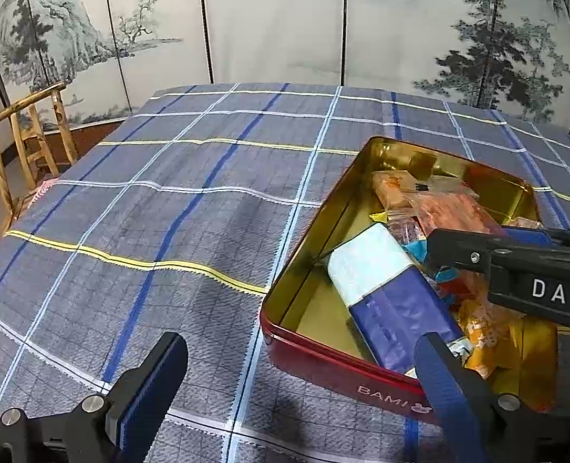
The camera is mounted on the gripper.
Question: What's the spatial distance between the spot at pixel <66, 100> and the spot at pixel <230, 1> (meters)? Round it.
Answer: Approx. 1.05 m

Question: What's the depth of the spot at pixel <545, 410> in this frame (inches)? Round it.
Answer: Approx. 4 in

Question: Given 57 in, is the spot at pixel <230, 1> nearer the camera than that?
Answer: Yep

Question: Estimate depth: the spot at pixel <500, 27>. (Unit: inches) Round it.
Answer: Approx. 29 in

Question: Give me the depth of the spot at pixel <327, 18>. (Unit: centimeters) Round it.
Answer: Approx. 90 cm

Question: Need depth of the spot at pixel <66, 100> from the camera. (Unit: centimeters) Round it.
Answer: Approx. 133 cm

